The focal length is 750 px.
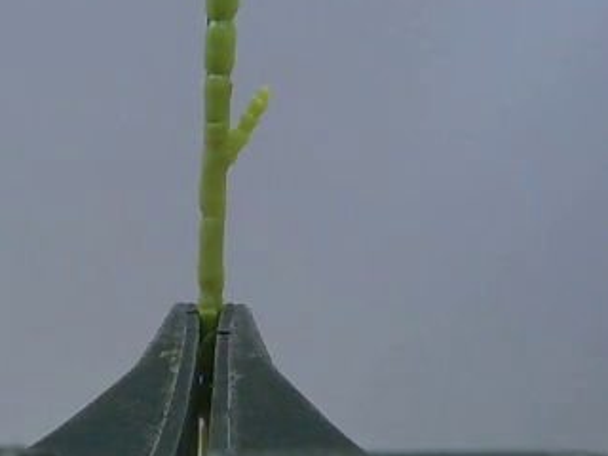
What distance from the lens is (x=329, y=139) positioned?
634 millimetres

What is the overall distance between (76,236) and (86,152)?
0.076 meters

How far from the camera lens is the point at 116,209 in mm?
642

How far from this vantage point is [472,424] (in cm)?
69.1

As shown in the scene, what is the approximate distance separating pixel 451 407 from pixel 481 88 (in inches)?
11.19

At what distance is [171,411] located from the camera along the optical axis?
0.090 metres

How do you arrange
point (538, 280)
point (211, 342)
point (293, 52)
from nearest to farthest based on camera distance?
point (211, 342) → point (293, 52) → point (538, 280)

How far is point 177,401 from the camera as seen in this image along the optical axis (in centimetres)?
9.4

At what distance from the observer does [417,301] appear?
66.6cm

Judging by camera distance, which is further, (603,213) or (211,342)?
(603,213)

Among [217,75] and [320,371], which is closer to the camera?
[217,75]

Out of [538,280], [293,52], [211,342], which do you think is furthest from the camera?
[538,280]

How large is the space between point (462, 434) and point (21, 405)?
0.410 m

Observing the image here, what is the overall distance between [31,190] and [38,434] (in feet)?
0.773

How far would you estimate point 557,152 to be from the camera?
638 mm

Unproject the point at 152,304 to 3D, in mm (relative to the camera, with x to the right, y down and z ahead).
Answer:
(-136, 69, 663)

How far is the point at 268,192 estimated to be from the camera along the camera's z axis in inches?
25.33

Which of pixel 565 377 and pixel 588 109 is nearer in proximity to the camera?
pixel 588 109

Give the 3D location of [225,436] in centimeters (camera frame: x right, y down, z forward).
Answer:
(-0.9, 2.3, 8.3)

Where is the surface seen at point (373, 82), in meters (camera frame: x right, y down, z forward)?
(0.056, -0.120, 0.624)

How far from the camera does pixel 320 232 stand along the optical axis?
652 mm

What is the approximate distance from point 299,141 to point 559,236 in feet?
0.775

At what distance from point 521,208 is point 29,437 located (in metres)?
0.497
